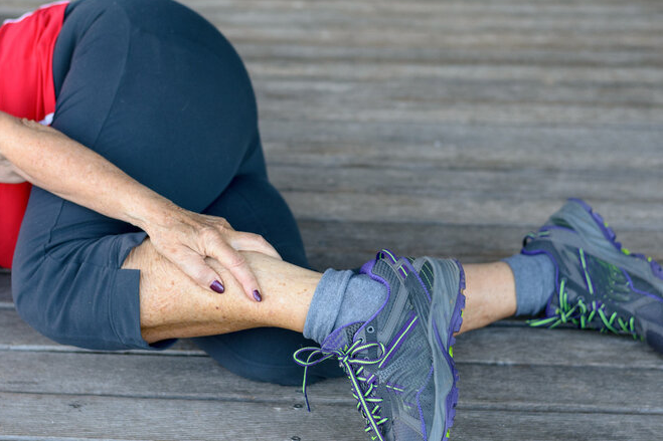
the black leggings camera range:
1.54 meters.
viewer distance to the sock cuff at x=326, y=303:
1.42 meters.
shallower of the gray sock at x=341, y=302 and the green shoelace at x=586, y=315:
The gray sock.
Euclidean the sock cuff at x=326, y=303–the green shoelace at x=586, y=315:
0.43 meters.
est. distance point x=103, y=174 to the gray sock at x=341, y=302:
0.33 meters.
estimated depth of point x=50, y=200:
1.51 meters.
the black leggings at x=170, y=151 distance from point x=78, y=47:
0.20 meters.
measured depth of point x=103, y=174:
1.45 meters.
